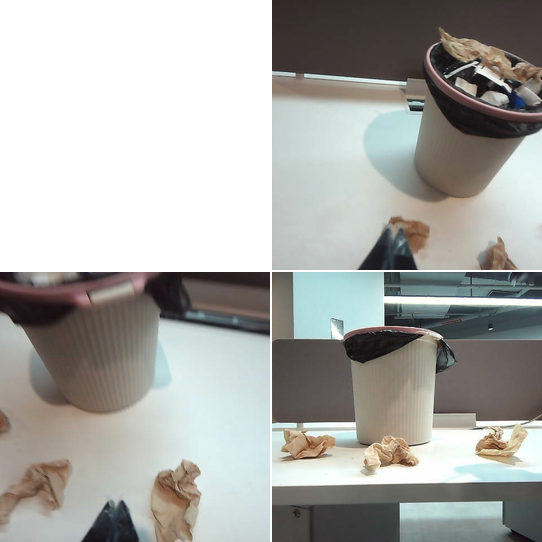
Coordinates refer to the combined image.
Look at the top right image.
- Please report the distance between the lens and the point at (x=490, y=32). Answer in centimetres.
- Around 77.3 cm.
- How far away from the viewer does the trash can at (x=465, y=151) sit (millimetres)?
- Around 454 mm.
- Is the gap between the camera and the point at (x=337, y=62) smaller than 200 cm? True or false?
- True.
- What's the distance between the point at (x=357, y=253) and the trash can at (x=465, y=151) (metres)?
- Around 0.255 m.
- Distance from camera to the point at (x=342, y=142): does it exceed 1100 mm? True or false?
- False.
